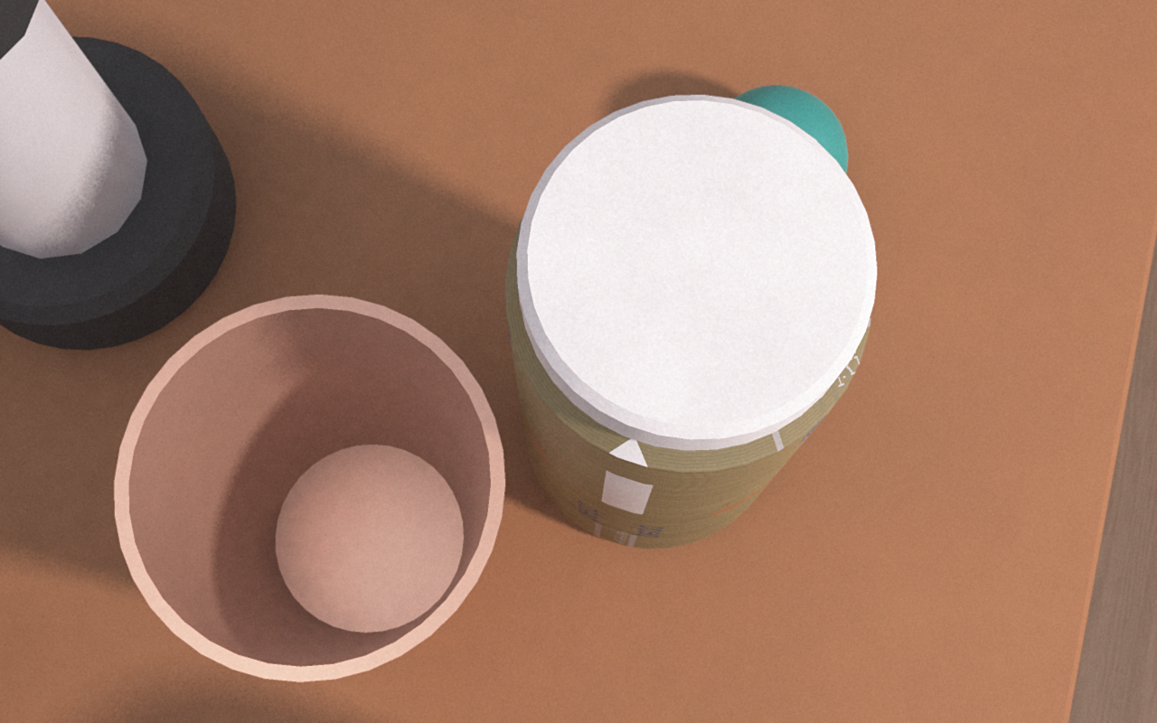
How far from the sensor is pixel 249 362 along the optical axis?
0.34 m

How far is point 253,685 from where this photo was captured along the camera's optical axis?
0.40 meters

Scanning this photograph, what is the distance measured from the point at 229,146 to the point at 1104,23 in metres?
0.26

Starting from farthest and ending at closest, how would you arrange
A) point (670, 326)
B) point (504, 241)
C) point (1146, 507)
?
point (1146, 507)
point (504, 241)
point (670, 326)

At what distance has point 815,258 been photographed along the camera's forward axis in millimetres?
265

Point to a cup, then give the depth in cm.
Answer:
[309, 488], 40.5 cm

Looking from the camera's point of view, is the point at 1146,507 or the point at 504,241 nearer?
the point at 504,241

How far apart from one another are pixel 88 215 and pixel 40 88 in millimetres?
58

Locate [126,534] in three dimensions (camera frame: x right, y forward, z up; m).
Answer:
(-0.093, 0.306, -0.036)

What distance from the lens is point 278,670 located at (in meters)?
0.30

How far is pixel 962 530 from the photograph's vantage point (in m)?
0.41

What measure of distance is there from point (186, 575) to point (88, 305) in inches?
3.72

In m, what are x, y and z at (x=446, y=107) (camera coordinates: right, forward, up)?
(-0.039, 0.436, 0.075)

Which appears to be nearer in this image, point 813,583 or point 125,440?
point 125,440

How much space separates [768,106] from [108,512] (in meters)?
0.21

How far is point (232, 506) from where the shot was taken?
1.211 feet

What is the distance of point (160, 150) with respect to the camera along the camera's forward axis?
0.40 metres

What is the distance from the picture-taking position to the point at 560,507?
397 millimetres
